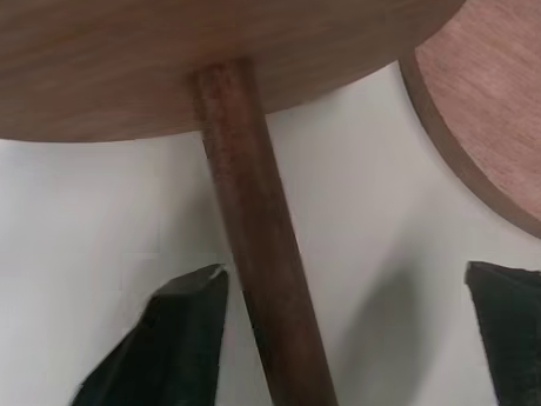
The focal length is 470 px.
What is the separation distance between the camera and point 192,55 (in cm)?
8.2

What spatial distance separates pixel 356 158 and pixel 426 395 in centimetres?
6.9

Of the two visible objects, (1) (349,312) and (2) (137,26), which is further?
(1) (349,312)

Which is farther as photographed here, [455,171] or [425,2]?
[455,171]

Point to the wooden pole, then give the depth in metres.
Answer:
[271, 306], 0.083 metres

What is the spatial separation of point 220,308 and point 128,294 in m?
0.04

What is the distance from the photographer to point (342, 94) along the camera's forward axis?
0.446 ft

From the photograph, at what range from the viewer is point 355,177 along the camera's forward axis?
0.432ft

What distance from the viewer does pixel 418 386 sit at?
0.12 metres

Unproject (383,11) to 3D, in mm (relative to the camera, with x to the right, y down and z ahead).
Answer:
(20, -33, 81)

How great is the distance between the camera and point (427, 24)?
91mm

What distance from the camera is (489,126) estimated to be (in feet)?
0.40

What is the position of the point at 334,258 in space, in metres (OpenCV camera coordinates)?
(0.018, 0.015, 0.127)

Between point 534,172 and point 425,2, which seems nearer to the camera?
point 425,2

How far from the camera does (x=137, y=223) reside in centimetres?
12.8

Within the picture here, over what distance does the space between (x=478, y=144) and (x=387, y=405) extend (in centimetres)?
7.5

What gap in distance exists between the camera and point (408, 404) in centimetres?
11.8
